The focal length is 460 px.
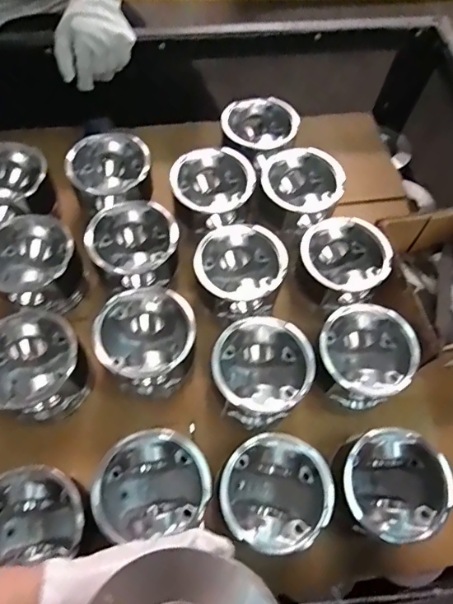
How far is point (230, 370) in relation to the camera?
566 mm

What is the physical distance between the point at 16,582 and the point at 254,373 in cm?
34.1

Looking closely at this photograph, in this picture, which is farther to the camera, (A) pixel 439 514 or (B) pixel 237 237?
(B) pixel 237 237

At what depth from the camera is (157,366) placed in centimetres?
50.6

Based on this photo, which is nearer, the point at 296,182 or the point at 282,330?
the point at 282,330

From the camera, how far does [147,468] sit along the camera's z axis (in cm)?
49.5

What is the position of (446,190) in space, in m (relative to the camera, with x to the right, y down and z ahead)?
(0.356, -0.180, 0.747)

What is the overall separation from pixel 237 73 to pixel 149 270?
103.0 cm

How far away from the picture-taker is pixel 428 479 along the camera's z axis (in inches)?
20.25

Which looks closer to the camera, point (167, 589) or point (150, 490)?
point (167, 589)

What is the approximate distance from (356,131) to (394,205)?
17.3cm

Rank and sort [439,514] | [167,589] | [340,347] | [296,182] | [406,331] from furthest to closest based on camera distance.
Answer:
[296,182]
[340,347]
[406,331]
[439,514]
[167,589]

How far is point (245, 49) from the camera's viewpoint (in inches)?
28.26

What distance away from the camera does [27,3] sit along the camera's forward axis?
732 millimetres

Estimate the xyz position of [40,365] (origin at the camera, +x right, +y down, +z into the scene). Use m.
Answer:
(-0.222, 0.076, 0.553)

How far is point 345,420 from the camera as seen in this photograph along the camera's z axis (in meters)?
0.60

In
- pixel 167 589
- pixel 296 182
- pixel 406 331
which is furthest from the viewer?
pixel 296 182

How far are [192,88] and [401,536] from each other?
2.297 ft

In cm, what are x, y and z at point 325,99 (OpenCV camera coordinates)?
(31.3, -64.1, 146.0)

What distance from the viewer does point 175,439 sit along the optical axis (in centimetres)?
47.6

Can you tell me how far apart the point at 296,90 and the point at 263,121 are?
80.9 cm

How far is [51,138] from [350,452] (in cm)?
67.2

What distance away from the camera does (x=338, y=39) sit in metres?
0.72
